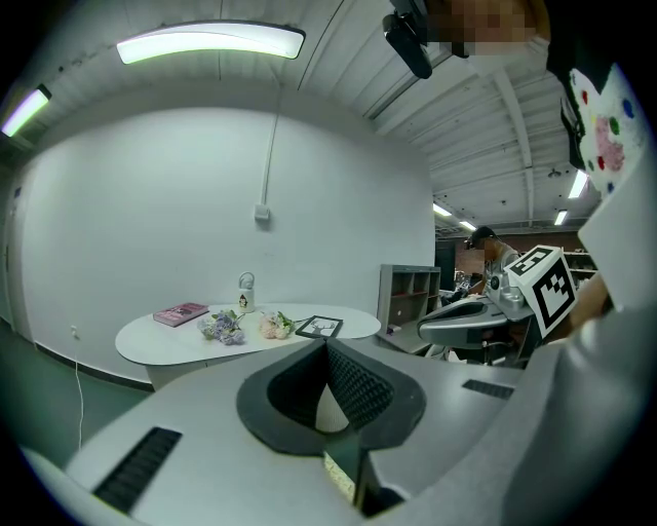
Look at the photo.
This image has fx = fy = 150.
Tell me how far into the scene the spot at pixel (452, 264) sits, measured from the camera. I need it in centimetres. 162.0 centimetres.
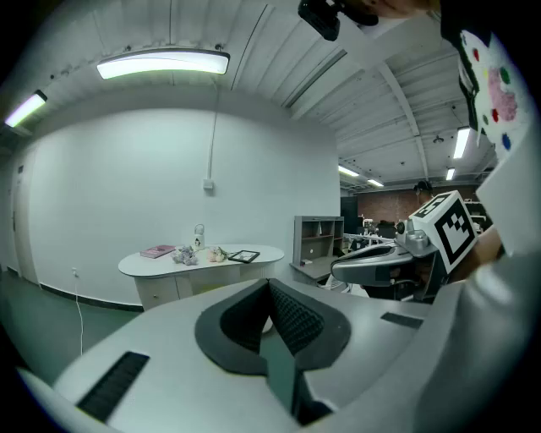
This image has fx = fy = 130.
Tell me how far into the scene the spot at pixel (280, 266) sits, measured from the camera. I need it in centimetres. 149.0 centimetres.
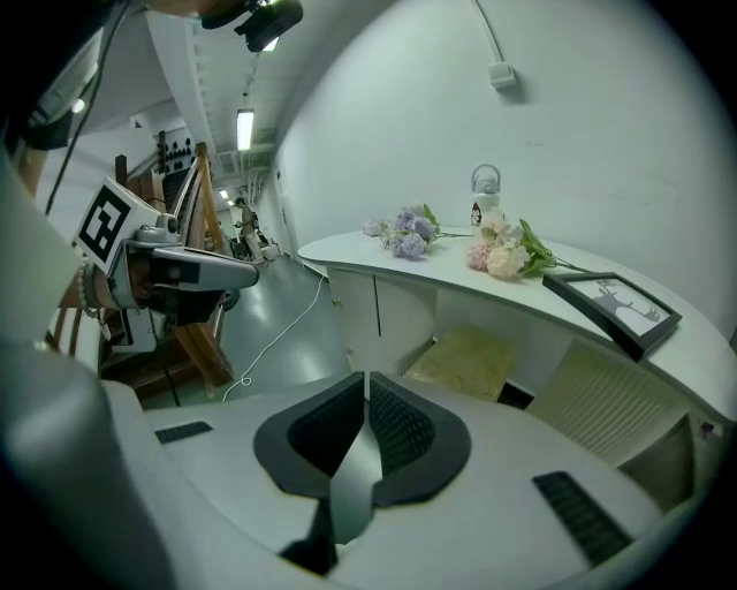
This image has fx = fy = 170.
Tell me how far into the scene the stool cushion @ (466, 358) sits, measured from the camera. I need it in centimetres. 48.6 centimetres.
